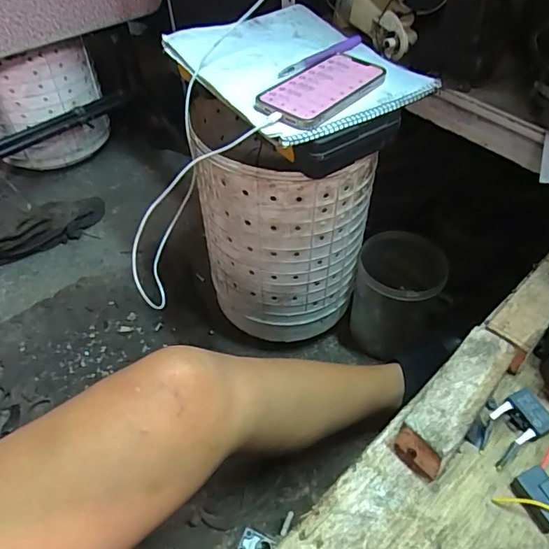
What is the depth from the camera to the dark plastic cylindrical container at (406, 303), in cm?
79.4
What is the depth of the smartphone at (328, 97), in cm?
55.1
